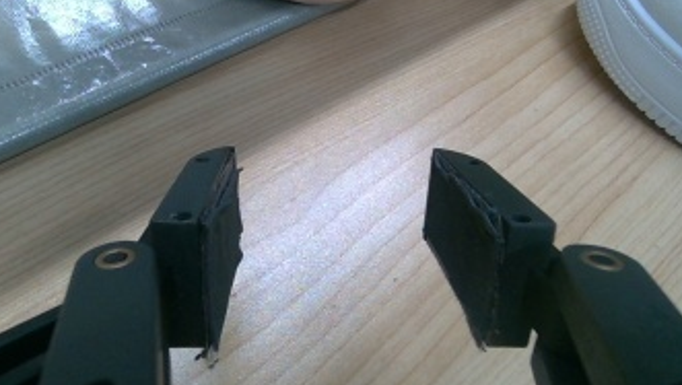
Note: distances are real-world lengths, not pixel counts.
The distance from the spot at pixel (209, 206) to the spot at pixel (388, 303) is 8.4 cm.
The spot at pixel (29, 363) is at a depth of 6.2 cm.
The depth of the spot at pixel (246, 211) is 15.2 cm.
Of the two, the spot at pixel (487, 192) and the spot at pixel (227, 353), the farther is the spot at pixel (227, 353).
